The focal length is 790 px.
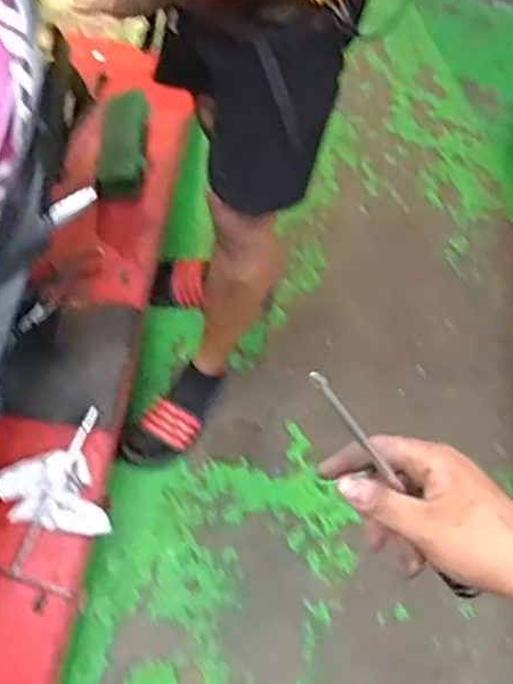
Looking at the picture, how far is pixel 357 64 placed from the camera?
2.199m

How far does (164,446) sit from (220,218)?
0.505m

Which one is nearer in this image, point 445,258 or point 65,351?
point 65,351

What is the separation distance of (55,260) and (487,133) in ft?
4.357

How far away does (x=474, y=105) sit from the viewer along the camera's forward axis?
7.378 feet

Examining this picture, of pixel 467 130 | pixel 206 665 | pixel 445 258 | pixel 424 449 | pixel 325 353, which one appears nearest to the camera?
pixel 424 449

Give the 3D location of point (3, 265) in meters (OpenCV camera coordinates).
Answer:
(-0.373, -0.114, 1.163)

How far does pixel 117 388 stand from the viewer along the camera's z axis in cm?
145.8

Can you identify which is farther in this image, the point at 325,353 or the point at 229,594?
the point at 325,353

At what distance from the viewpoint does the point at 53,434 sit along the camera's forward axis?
4.547 feet

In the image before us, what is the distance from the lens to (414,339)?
179.0 cm

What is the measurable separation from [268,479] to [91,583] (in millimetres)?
384

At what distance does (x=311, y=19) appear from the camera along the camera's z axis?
3.301ft

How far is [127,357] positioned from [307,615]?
1.878 ft

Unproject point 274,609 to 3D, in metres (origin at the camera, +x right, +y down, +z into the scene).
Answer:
(0.032, 0.482, 1.470)

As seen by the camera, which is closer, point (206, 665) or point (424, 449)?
point (424, 449)

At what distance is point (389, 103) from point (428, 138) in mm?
160

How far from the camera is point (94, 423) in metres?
1.404

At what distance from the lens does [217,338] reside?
60.23 inches

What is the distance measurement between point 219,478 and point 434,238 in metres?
0.830

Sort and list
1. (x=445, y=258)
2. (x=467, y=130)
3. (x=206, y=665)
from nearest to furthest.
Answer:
(x=206, y=665)
(x=445, y=258)
(x=467, y=130)

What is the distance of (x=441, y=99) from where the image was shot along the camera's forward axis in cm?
220.7

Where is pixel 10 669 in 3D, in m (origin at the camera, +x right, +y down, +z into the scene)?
(-0.371, 0.494, 1.233)
